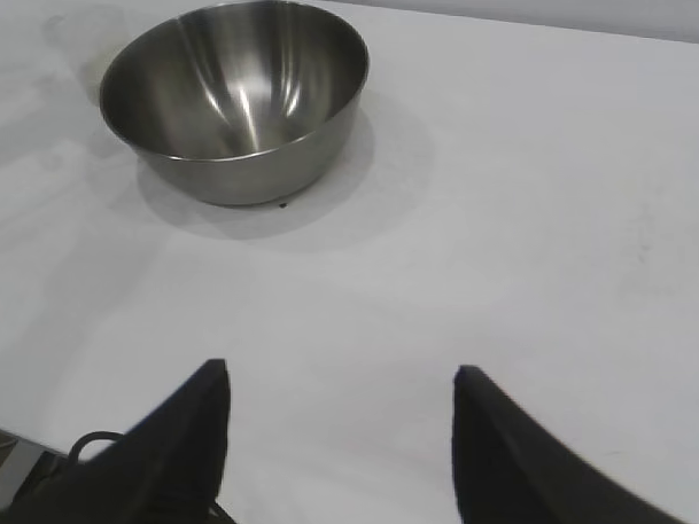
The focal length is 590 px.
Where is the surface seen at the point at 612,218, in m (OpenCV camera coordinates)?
(0.195, -0.032, 0.439)

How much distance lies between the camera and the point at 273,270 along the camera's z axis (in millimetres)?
431

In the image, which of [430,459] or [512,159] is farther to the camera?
[512,159]

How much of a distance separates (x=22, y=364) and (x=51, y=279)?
0.070 m

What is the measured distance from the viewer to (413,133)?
51.4 cm

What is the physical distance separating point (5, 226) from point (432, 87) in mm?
386

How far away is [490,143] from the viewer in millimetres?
499

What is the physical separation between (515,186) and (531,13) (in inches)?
10.13

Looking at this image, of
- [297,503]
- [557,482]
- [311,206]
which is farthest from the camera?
[311,206]

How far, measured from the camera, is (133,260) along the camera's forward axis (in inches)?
17.47

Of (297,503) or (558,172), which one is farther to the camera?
(558,172)

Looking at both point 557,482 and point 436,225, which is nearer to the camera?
point 557,482

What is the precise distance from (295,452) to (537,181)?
27.9cm

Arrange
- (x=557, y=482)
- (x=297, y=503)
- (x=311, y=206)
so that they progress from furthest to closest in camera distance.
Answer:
(x=311, y=206) > (x=297, y=503) > (x=557, y=482)

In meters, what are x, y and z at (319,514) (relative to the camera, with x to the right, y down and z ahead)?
(-0.016, 0.138, 0.326)

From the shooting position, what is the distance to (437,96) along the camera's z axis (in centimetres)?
54.5

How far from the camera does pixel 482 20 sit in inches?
24.58

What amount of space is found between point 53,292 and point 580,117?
1.470 feet

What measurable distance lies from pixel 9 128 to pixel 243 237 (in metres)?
0.273

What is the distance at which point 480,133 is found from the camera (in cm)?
50.9

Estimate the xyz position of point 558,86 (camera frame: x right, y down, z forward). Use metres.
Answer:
(0.192, -0.162, 0.542)

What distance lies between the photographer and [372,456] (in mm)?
343

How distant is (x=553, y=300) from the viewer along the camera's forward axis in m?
0.398
